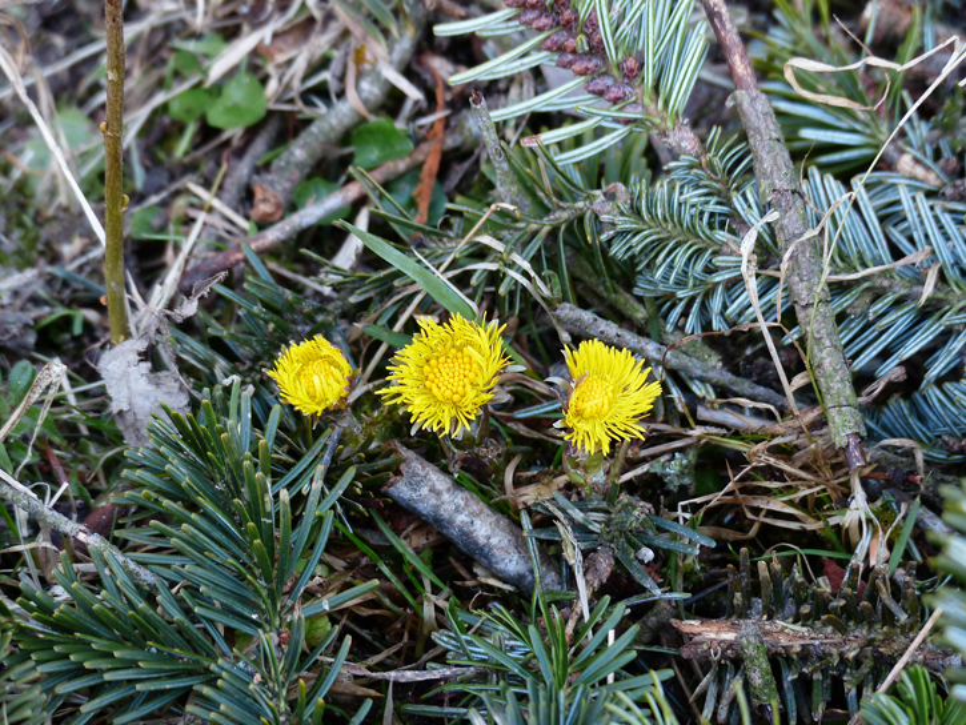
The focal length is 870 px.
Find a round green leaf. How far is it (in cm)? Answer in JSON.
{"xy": [239, 103], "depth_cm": 26.3}
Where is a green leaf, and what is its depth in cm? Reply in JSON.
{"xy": [415, 272], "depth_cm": 20.6}
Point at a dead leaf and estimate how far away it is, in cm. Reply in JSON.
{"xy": [139, 388], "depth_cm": 21.0}
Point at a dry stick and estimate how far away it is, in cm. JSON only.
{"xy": [301, 219], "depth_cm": 24.5}
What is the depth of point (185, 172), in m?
0.269
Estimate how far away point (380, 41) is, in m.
0.250
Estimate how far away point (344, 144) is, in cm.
25.9
